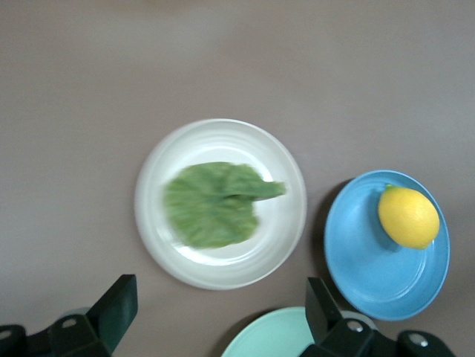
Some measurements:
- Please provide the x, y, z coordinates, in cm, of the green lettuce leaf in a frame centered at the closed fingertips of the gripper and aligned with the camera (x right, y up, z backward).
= [-2.7, 4.0, -18.2]
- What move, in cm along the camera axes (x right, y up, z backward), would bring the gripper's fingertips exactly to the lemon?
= [22.7, 1.4, -19.9]
